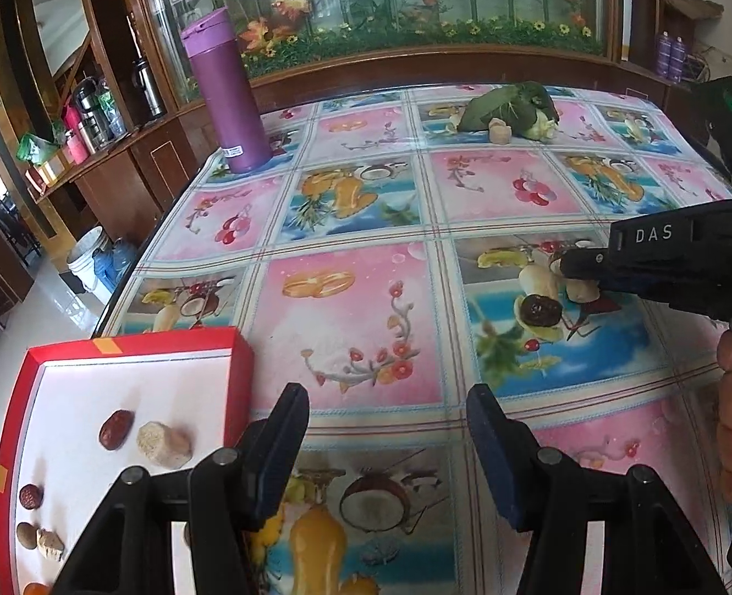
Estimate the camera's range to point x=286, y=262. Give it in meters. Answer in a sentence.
Relative to the camera, point x=286, y=262 sits at a depth of 0.264 meters.
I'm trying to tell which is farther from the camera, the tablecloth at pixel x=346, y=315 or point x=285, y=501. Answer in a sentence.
In terms of distance to the camera, between the tablecloth at pixel x=346, y=315 and point x=285, y=501 the larger belongs to the tablecloth at pixel x=346, y=315.
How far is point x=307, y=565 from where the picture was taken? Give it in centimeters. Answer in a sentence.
From where the picture was taken, point x=307, y=565 is about 12.4 centimeters away.
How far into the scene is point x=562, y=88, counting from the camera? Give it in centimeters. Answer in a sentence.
Relative to the camera, point x=562, y=88 sits at a depth of 41.7 centimeters.
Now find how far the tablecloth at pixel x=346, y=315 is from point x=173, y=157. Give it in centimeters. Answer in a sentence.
The Euclidean distance from point x=173, y=157 to the tablecloth at pixel x=346, y=315 measures 137.1 centimeters.
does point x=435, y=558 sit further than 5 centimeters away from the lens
Yes
